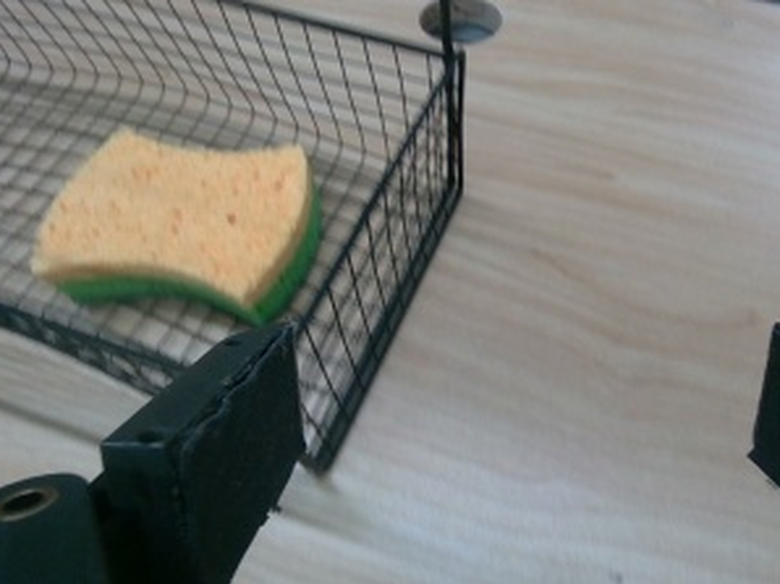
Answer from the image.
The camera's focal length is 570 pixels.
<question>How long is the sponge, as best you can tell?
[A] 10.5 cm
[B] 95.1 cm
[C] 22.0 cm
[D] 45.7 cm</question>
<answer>A</answer>
